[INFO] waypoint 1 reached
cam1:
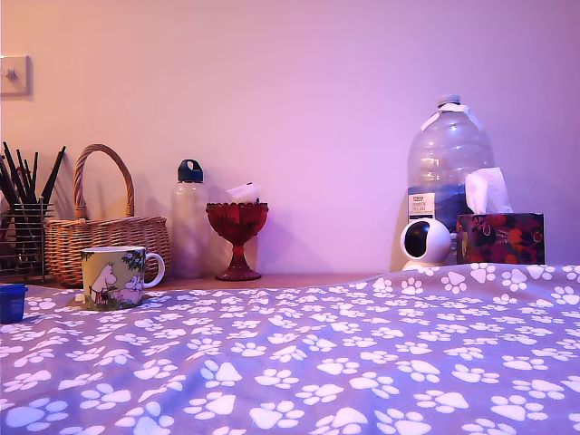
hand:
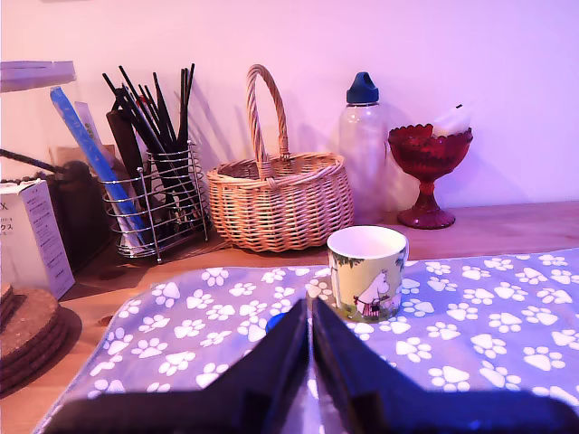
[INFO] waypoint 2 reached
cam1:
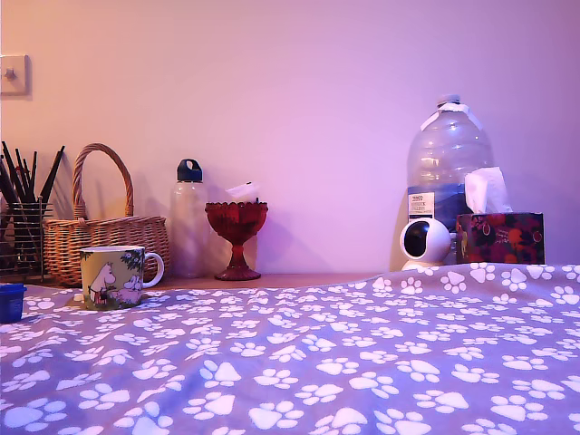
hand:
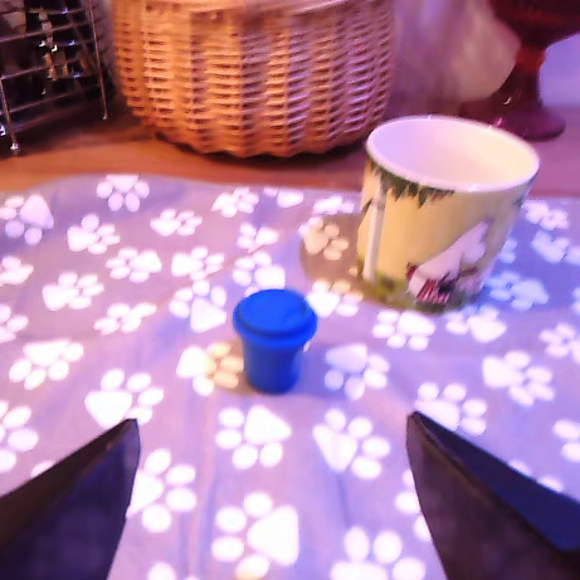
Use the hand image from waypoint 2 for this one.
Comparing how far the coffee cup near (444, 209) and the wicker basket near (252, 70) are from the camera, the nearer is the coffee cup.
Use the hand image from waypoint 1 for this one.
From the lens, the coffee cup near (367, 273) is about 15in away.
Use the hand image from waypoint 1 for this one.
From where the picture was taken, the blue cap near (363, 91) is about 25in away.
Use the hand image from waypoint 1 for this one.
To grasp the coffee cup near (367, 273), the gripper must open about 3in.
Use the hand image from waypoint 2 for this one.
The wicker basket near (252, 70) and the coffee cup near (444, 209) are 7in apart.
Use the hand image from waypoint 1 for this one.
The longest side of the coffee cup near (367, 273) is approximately 4in.
